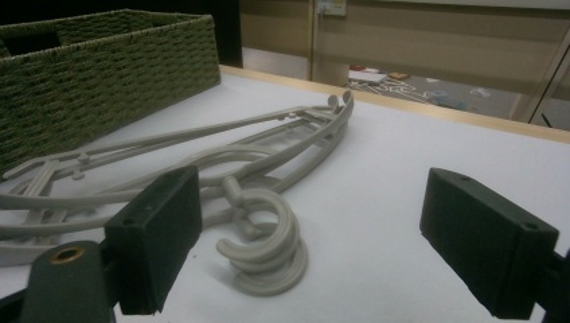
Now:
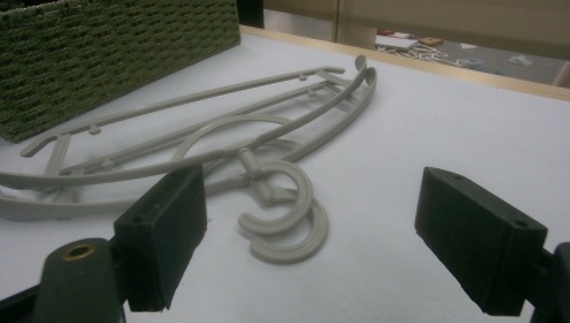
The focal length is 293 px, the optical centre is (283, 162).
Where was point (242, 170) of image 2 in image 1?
[225, 205]
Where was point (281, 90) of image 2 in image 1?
[260, 128]
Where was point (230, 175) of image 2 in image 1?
[213, 212]
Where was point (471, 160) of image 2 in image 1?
hidden
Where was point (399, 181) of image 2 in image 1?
[372, 211]
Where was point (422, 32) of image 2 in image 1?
[393, 69]
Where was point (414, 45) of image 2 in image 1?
[384, 79]
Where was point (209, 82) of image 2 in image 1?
[191, 121]
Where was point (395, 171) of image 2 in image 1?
[368, 202]
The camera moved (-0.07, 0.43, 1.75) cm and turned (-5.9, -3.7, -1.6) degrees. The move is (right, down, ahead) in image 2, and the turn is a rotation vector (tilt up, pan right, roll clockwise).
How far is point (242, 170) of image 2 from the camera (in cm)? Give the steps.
Same point in image 1: (225, 205)
Lens distortion: small
With the camera's turn undone = (225, 205) rotated by (5.9, 3.7, 1.6) degrees = (244, 173)
Disparity in y = 173 - 170 = 3 px, too small to triangulate
Depth by eye ~ 26.6 cm
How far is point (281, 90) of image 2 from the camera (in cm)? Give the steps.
Same point in image 1: (260, 128)
Lens distortion: small
With the camera's turn undone = (260, 128) rotated by (5.9, 3.7, 1.6) degrees = (280, 97)
Disparity in y = 97 - 90 = 7 px, too small to triangulate
Depth by eye ~ 38.1 cm
